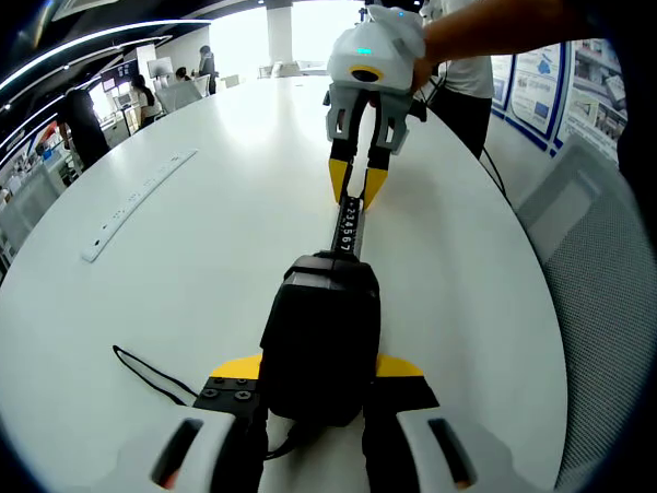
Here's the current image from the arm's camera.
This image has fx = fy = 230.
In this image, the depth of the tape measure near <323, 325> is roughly 7.8 cm.
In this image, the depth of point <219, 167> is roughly 32.2 cm.
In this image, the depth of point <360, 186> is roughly 28.6 cm.
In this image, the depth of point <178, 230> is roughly 22.3 cm.
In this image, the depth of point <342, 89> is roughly 19.8 cm.
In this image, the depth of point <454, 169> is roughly 34.6 cm.
